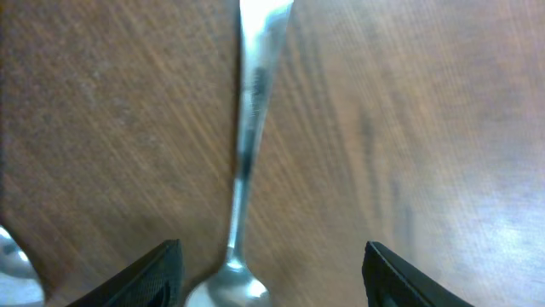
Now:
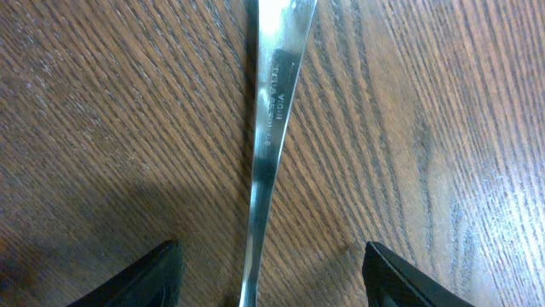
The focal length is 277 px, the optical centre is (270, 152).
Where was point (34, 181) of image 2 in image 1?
[83, 155]
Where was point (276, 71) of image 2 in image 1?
[256, 78]
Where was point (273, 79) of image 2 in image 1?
[254, 84]
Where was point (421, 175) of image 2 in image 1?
[366, 156]
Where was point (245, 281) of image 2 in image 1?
[234, 237]
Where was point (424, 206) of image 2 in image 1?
[371, 181]
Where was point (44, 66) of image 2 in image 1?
[96, 73]
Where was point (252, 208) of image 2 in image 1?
[239, 179]
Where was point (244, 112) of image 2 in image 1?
[234, 107]
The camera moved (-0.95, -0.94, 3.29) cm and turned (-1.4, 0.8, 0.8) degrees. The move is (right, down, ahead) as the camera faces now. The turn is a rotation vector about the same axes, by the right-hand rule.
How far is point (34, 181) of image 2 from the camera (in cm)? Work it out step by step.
Match in image 1: (83, 155)
Lens distortion: small
With the camera's turn undone = (83, 155) rotated by (1.4, -0.8, -0.8) degrees = (77, 151)
Parallax in x = 77 - 34 = 43 px
Pixels from centre = 77 - 270 = -193 px
Depth = (focal length * move right - pixels from centre * move ahead) / parallax = (277 * (-0.95) - (-193) * 3.29) / 43 = (-263.15 - (-634.97)) / 43 = 371.82 / 43 = 8.6 cm
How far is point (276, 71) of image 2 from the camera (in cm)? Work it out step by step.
Match in image 1: (256, 78)
Lens distortion: small
With the camera's turn undone = (256, 78) rotated by (1.4, -0.8, -0.8) degrees = (251, 71)
Parallax in x = 251 - 276 = -25 px
Pixels from centre = 251 - 270 = -19 px
Depth = (focal length * move right - pixels from centre * move ahead) / parallax = (277 * (-0.95) - (-19) * 3.29) / (-25) = (-263.15 - (-62.51)) / (-25) = -200.64 / (-25) = 8.0 cm
